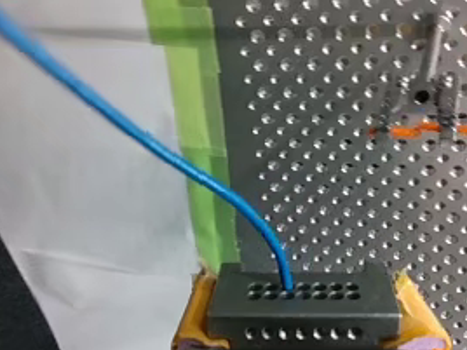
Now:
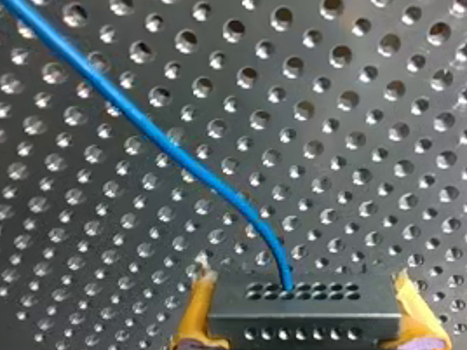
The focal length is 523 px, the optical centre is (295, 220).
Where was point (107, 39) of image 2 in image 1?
[410, 247]
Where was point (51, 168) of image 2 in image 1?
hidden
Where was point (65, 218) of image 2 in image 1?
hidden
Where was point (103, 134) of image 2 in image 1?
hidden
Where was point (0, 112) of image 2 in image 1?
[338, 260]
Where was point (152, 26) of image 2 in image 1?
[436, 249]
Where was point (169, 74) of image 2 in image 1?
[433, 268]
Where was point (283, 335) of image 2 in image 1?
moved
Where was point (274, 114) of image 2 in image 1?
out of view
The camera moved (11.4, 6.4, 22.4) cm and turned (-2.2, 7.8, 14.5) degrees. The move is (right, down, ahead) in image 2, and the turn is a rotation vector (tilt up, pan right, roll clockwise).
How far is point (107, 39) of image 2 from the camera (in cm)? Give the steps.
Match in image 1: (410, 247)
Lens distortion: small
Corrected for the turn = (410, 247) rotated by (2.2, -7.8, -14.5) degrees = (338, 207)
Shift in x = 338 - 107 = 231 px
Pixels from centre = 338 - 295 = 43 px
Depth = (focal length × move right - pixels from centre × move ahead) / shift = (523 × 11.4 - 43 × 22.4) / 231 = (5962.2 - 963.2) / 231 = 4999 / 231 = 21.6 cm
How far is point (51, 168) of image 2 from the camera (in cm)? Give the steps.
Match in image 1: hidden, so can't triangulate
Estimated depth ≈ 25.3 cm
